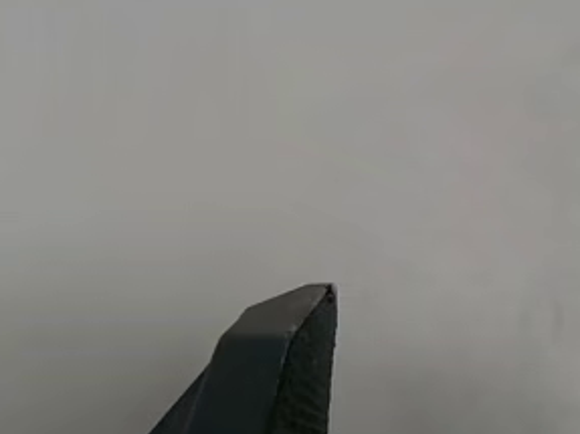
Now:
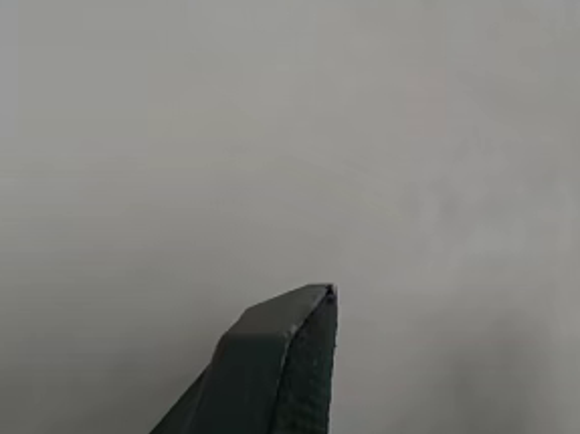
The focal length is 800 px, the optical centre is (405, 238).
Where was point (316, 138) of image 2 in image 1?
[439, 251]
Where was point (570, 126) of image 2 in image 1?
out of view
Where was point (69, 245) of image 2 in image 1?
hidden
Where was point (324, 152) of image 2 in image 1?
[447, 265]
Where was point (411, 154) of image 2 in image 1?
[524, 267]
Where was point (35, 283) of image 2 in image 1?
hidden
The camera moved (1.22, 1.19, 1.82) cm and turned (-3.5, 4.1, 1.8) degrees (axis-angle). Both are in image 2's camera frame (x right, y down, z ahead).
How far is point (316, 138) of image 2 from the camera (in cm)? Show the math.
Same point in image 1: (439, 251)
Lens distortion: small
Without the rotation = (439, 251) rotated by (3.5, -4.1, -1.8) degrees = (381, 202)
Shift in x = 381 - 316 = 65 px
Pixels from centre = 381 - 405 = -24 px
Depth = (focal length * move right - pixels from centre * move ahead) / shift = (800 * 1.22 - (-24) * 1.82) / 65 = (976 - (-43.68)) / 65 = 1019.68 / 65 = 15.7 cm
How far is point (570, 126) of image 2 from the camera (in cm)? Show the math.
Same point in image 1: out of view, so can't triangulate
Depth: about 17.1 cm
